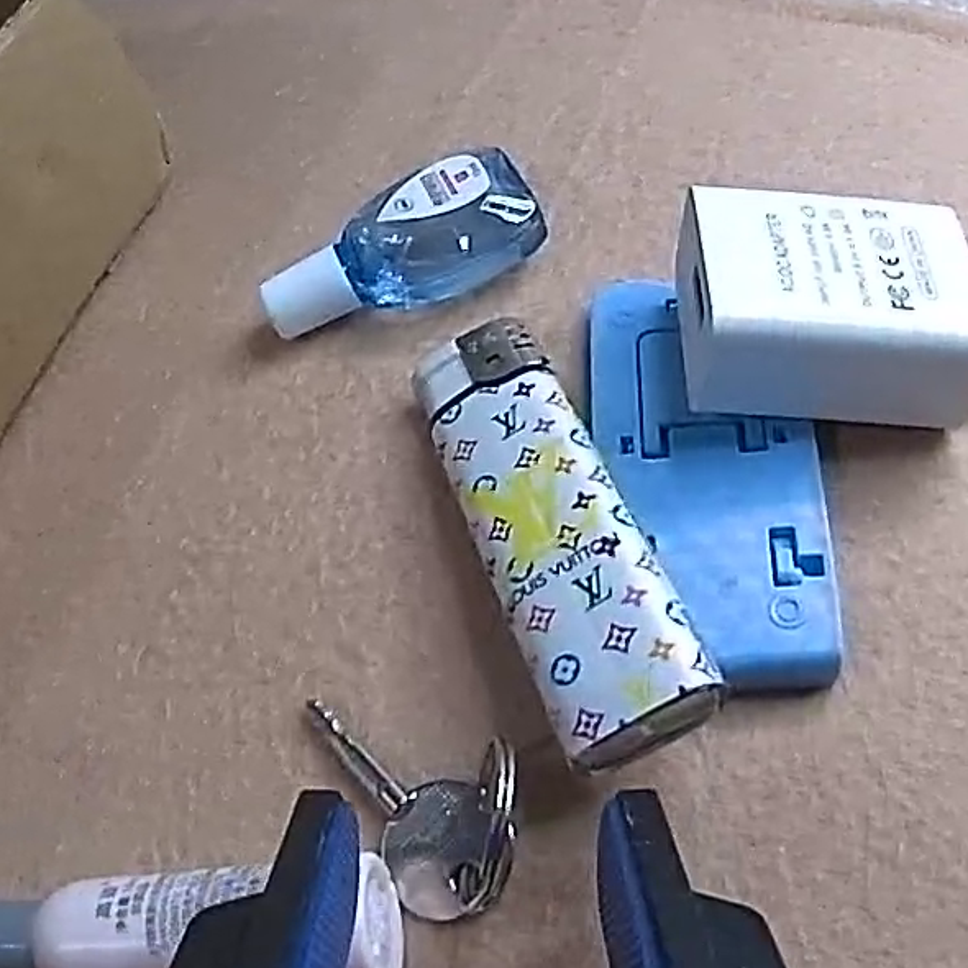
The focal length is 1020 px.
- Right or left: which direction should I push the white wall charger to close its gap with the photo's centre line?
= left
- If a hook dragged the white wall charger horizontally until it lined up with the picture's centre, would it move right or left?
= left
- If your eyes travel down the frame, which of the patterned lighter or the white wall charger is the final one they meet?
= the patterned lighter
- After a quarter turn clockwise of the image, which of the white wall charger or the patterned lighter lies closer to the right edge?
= the white wall charger
